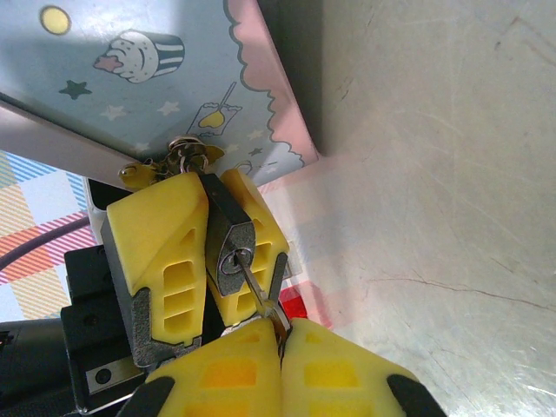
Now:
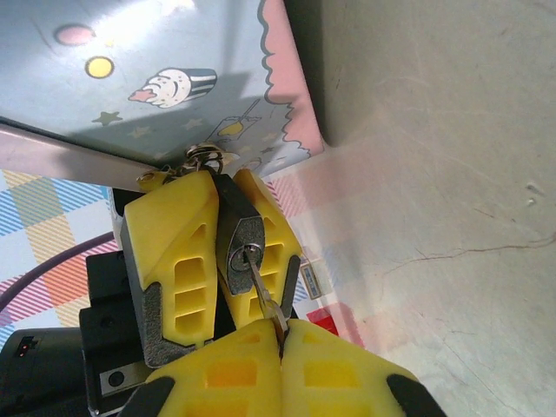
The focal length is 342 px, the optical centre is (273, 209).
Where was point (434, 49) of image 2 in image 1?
[475, 101]
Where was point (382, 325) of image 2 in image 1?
[361, 321]
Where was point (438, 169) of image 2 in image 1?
[455, 211]
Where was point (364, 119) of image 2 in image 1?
[372, 138]
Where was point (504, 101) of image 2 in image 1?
[551, 176]
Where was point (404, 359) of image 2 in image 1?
[381, 355]
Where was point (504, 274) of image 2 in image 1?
[513, 321]
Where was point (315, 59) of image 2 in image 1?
[319, 62]
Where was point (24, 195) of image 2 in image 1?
out of view
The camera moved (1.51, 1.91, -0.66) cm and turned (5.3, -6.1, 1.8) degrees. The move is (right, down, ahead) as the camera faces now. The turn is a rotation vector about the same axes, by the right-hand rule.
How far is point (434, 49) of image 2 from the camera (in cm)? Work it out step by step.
In image 1: (475, 101)
Lens distortion: small
Without the rotation = (475, 101) rotated by (-5.3, 6.1, -1.8) degrees = (518, 121)
Shift in x = 518 - 434 = 84 px
Pixels from centre = 518 - 273 = 245 px
Depth = (focal length · move right - pixels from centre · move ahead) / shift = (342 · 1.51 - 245 · (-0.66)) / 84 = (516.42 - (-161.7)) / 84 = 678.12 / 84 = 8.1 cm
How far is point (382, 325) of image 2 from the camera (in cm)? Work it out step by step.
In image 1: (361, 321)
Lens distortion: small
Without the rotation = (361, 321) rotated by (-5.3, 6.1, -1.8) degrees = (409, 358)
Shift in y = 358 - 325 = 33 px
Pixels from centre = 358 - 209 = 149 px
Depth = (focal length · move down - pixels from centre · move ahead) / shift = (342 · 1.91 - 149 · (-0.66)) / 33 = (653.22 - (-98.34)) / 33 = 751.56 / 33 = 22.8 cm
